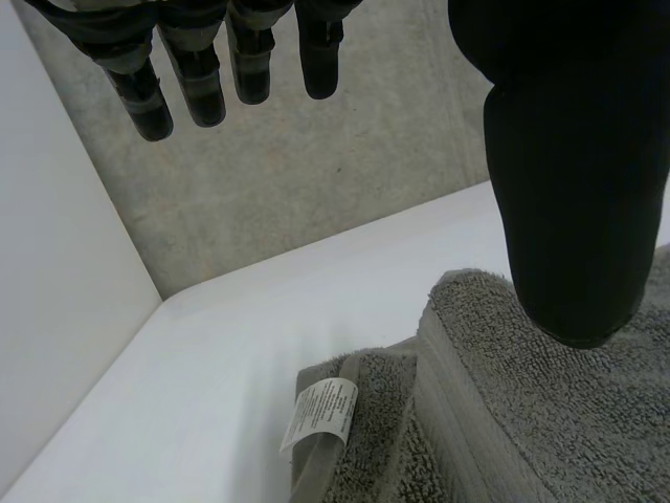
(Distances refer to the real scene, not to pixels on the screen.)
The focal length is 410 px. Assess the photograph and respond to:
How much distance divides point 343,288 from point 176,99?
401 millimetres

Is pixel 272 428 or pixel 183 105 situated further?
pixel 183 105

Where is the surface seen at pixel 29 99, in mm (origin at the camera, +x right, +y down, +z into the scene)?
(-401, -204, 534)

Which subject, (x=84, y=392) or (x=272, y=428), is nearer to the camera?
(x=272, y=428)

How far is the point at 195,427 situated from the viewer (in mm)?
318

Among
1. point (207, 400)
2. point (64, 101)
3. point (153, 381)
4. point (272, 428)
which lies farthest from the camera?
point (64, 101)

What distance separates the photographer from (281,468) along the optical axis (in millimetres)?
247

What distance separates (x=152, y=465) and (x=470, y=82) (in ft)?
2.145

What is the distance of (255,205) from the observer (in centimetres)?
67.8

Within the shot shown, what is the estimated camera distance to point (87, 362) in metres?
0.460

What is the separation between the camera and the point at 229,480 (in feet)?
0.826

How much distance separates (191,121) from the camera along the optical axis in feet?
2.075

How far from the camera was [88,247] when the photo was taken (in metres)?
0.542

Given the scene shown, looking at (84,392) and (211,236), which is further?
(211,236)

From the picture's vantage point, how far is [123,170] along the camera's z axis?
25.47 inches

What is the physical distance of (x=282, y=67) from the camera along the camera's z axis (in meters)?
0.622

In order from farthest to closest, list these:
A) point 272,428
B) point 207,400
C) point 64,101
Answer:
point 64,101
point 207,400
point 272,428

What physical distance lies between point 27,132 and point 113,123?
139mm

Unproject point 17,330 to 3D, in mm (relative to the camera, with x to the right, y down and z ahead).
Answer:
(-301, 72, 385)

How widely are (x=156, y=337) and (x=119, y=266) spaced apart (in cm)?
14.3

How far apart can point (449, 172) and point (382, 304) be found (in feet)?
1.184

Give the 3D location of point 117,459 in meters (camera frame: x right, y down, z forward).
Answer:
(-0.167, 0.156, 0.311)

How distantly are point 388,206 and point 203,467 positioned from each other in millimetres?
510
